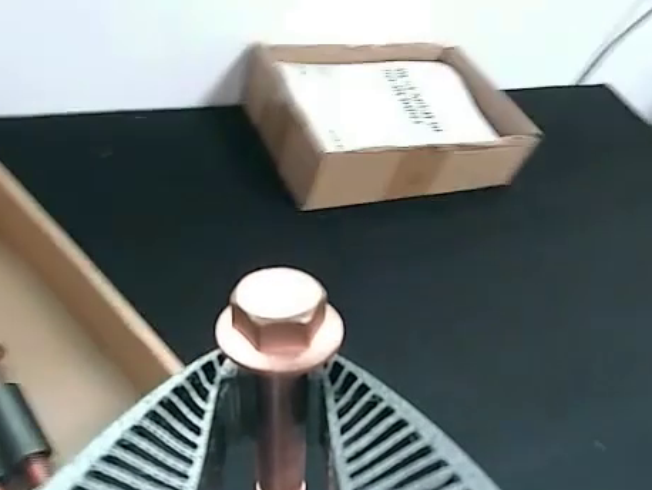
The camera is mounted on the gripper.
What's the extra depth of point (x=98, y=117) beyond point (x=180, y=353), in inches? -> 4.1 in
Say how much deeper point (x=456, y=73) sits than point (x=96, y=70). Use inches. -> 5.7 in
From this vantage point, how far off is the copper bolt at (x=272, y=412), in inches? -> 4.8 in
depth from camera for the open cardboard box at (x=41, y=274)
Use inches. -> 14.7 in
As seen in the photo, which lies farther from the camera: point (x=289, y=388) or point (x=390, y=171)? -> point (x=390, y=171)
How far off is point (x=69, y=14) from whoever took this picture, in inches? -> 16.9 in
